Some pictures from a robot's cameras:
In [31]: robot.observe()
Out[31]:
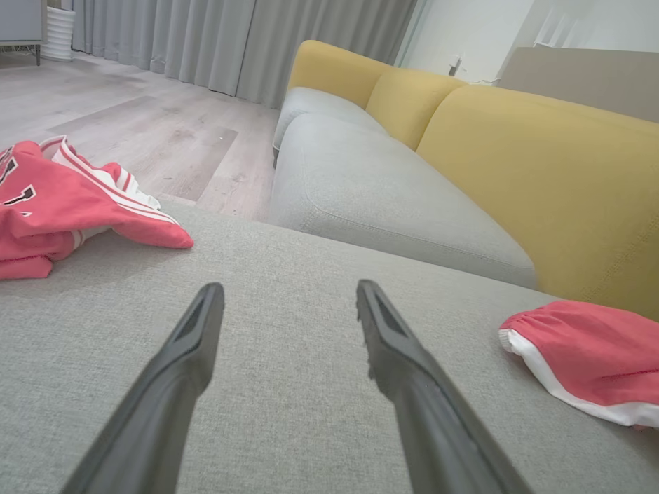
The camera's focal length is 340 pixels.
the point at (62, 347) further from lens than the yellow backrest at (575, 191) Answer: Nope
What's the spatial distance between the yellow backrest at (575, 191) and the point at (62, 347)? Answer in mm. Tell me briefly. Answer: Straight line: 972 millimeters.
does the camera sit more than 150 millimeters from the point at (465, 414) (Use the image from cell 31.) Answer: Nope
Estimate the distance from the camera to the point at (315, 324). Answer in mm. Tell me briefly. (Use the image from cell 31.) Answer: Looks like 286 millimeters.
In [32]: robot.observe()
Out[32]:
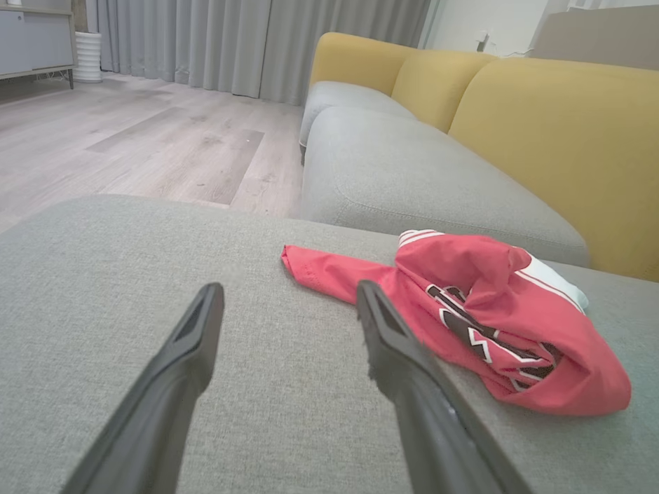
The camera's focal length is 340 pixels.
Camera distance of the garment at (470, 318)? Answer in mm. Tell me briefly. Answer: Maybe 258 millimeters.
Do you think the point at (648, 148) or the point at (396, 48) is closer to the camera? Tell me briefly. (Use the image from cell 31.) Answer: the point at (648, 148)
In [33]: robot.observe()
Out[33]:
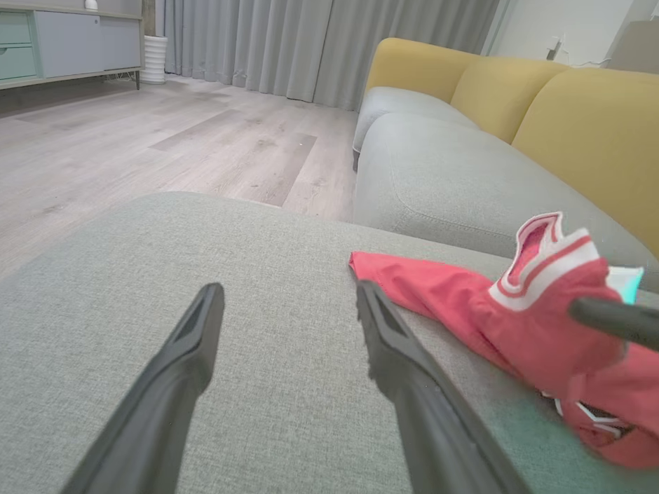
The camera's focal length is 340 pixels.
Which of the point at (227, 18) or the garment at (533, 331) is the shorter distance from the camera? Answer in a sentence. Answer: The garment at (533, 331) is nearer the lens.
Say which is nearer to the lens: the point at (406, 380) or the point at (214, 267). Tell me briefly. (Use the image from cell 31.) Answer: The point at (406, 380), it seems.
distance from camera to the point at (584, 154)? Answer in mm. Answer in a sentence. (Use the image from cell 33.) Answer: Its depth is about 1113 millimeters.
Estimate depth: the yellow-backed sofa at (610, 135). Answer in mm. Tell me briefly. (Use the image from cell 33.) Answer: 1027 millimeters or so.
